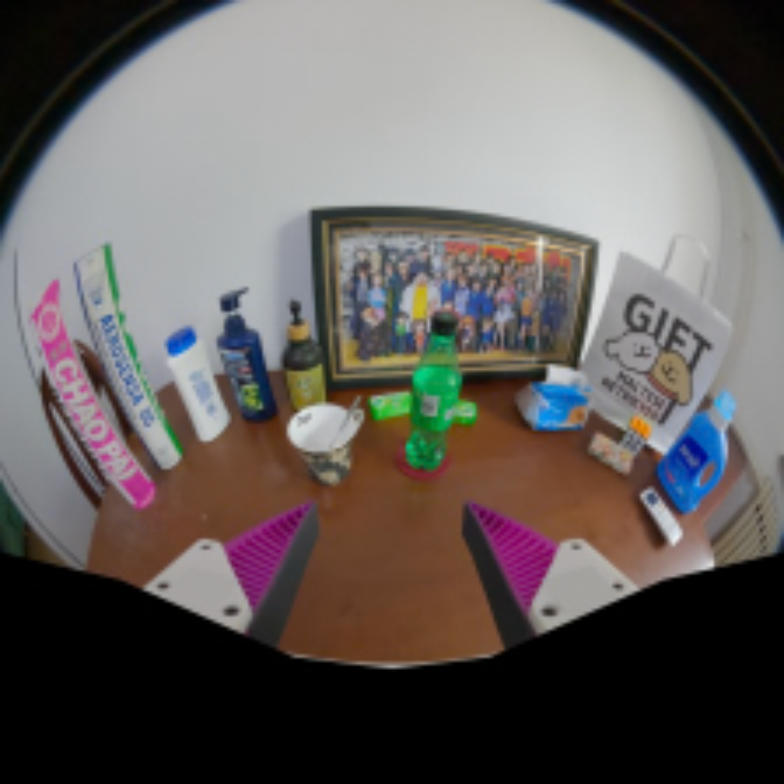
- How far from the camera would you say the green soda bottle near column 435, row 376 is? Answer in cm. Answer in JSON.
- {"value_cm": 36.1}
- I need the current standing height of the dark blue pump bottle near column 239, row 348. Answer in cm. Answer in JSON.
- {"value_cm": 22.5}
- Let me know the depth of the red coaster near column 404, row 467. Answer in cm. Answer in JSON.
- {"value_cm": 47.7}
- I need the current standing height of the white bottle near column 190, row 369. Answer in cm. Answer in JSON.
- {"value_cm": 19.9}
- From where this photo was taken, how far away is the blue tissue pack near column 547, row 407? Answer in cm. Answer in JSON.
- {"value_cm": 51.7}
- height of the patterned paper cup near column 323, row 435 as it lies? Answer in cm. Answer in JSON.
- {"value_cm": 9.4}
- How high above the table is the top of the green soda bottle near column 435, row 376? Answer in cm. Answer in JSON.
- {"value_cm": 24.5}
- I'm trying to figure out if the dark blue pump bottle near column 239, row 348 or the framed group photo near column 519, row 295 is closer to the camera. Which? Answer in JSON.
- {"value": "dark blue pump bottle"}
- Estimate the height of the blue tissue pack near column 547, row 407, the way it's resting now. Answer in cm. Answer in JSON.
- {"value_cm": 7.8}
